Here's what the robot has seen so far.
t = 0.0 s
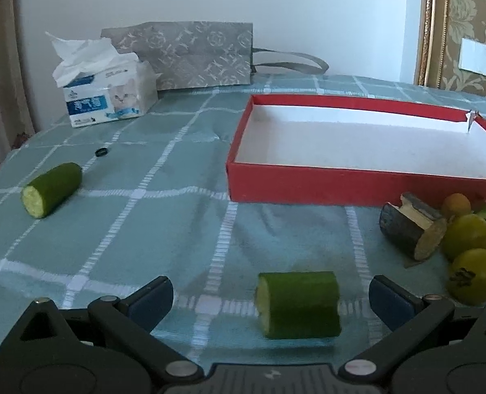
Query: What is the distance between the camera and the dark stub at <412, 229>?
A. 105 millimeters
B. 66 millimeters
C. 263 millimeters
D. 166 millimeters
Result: D. 166 millimeters
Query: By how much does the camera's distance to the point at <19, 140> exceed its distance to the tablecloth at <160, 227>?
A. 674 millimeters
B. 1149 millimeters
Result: A. 674 millimeters
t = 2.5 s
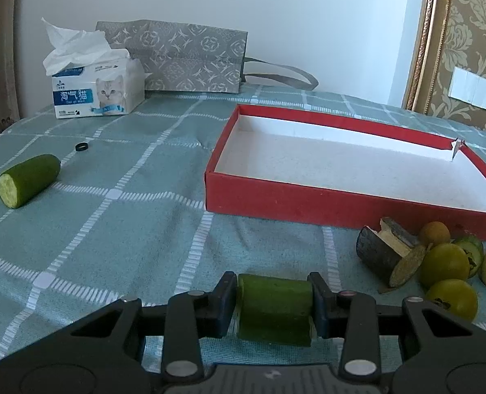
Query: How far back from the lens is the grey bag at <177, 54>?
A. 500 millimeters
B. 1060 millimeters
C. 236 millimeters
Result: A. 500 millimeters
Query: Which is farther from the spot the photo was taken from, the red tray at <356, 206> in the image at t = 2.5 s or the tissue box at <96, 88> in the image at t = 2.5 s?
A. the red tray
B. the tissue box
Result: B. the tissue box
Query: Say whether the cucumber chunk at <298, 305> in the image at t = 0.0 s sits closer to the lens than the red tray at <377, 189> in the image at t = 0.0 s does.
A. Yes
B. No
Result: A. Yes
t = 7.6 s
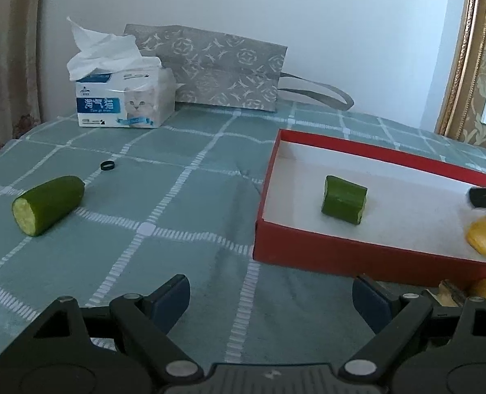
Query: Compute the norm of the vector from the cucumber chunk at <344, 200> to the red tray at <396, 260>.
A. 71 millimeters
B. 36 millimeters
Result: A. 71 millimeters
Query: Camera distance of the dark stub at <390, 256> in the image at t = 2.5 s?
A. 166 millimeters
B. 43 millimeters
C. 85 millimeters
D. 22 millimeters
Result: A. 166 millimeters
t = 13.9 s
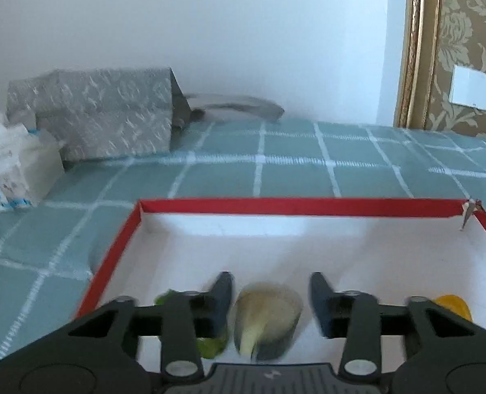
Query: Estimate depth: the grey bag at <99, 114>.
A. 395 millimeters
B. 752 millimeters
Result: A. 395 millimeters
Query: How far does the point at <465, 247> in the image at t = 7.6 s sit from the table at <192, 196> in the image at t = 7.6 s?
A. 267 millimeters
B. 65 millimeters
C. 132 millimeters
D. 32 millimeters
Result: A. 267 millimeters
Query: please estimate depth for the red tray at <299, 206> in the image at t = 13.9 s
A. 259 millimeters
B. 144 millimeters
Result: A. 259 millimeters
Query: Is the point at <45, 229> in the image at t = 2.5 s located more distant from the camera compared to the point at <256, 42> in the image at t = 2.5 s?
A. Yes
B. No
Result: B. No
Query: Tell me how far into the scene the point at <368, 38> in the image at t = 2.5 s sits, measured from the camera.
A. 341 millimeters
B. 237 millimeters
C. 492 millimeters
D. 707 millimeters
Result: D. 707 millimeters
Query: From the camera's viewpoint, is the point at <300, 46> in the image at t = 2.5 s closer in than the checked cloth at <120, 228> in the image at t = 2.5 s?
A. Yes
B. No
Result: B. No
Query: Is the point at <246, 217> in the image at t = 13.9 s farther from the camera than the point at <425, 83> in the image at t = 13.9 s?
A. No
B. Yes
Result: A. No
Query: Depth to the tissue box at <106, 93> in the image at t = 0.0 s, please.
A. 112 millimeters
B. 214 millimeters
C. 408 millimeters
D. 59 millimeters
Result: C. 408 millimeters
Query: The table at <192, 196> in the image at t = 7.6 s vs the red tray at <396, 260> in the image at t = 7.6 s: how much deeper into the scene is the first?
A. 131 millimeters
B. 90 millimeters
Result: B. 90 millimeters
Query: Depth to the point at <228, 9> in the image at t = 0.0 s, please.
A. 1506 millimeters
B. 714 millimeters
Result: B. 714 millimeters
